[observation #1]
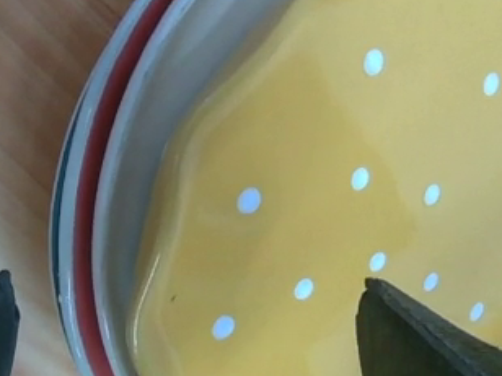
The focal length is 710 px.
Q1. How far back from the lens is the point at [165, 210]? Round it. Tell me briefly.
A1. I'd say 0.17 m.

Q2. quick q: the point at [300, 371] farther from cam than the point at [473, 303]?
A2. No.

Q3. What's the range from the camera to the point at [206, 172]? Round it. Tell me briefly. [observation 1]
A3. Roughly 0.18 m.

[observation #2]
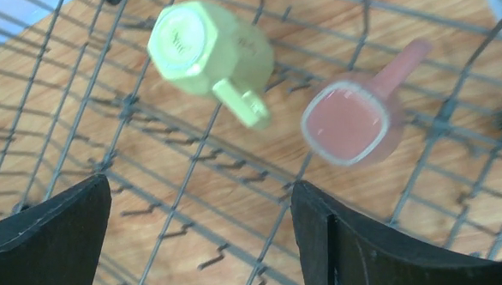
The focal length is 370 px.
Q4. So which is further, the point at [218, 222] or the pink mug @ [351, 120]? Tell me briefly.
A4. I'd go with the point at [218, 222].

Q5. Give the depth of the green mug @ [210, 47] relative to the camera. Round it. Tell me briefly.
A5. Around 0.27 m.

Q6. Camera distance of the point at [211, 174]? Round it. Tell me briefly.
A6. It's 0.43 m away.

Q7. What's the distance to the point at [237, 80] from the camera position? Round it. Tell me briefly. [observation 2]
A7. Roughly 0.31 m.

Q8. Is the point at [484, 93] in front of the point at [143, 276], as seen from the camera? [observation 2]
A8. Yes.

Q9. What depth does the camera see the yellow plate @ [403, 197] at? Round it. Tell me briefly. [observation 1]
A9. Close to 0.22 m.

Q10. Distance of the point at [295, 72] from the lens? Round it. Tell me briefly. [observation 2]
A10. Close to 0.41 m.

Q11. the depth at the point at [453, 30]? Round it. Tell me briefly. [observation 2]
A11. Estimated at 0.37 m.

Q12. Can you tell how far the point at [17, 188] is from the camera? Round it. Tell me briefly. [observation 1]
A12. The point at [17, 188] sits about 0.20 m away.

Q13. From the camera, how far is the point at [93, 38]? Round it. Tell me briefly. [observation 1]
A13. The depth is 0.21 m.

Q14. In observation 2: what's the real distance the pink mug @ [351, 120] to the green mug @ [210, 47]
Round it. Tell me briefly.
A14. Close to 0.11 m.

